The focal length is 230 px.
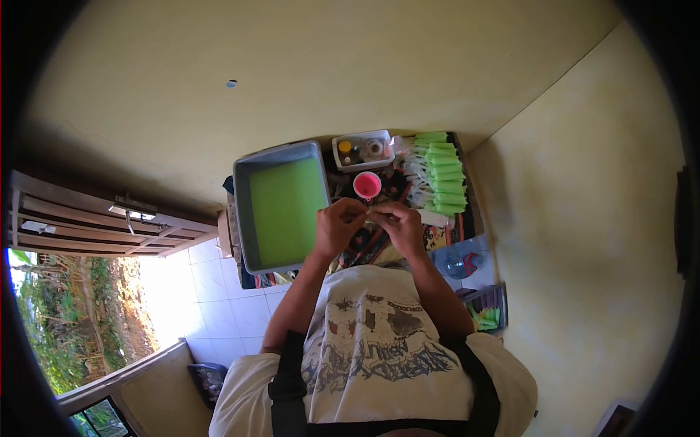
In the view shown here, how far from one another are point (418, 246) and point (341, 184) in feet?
1.429

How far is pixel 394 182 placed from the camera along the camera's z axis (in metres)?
0.823

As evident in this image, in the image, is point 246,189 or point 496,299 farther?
point 496,299

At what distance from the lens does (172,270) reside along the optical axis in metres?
1.431

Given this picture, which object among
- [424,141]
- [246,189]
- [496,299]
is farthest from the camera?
[496,299]

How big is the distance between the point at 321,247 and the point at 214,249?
140.5 cm

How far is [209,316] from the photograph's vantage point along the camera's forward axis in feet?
4.531

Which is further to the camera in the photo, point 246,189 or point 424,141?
point 424,141

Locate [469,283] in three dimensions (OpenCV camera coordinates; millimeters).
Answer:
(821, 438, 1366)

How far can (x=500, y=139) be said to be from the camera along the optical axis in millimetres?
816

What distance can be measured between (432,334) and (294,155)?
0.678 meters

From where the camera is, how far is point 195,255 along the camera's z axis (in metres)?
1.419

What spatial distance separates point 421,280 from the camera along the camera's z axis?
43.5 centimetres

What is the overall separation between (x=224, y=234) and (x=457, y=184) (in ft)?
3.861

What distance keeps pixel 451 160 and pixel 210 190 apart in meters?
0.968

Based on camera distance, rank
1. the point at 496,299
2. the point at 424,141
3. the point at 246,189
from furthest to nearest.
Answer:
the point at 496,299 → the point at 424,141 → the point at 246,189

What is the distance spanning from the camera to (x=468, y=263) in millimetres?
1031

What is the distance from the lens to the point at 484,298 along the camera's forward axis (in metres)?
1.119

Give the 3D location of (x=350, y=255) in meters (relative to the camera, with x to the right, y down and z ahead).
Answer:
(-0.001, 0.120, 0.770)

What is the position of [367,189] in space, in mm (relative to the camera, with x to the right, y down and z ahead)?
(54, -106, 765)

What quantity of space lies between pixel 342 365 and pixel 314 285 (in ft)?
0.628

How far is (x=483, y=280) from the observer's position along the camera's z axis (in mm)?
1228
